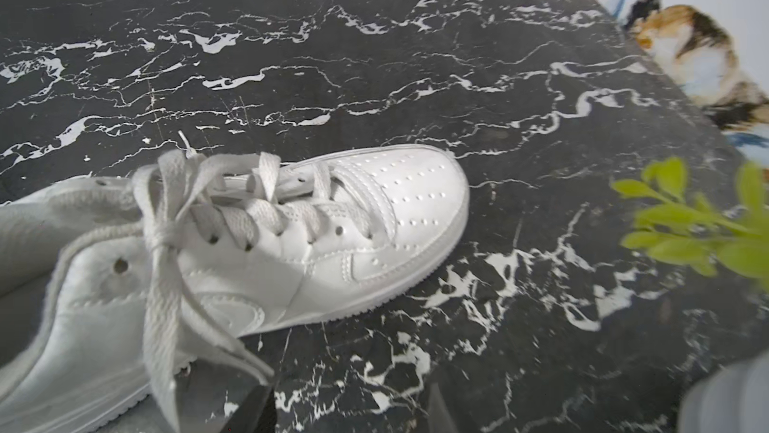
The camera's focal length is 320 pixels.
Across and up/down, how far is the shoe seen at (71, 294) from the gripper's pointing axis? It's 84 millimeters left and 26 millimeters up.
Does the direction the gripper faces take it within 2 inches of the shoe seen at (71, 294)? No.
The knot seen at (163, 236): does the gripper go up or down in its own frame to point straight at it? Shift up.
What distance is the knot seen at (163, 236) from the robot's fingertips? The gap is 76 millimeters.
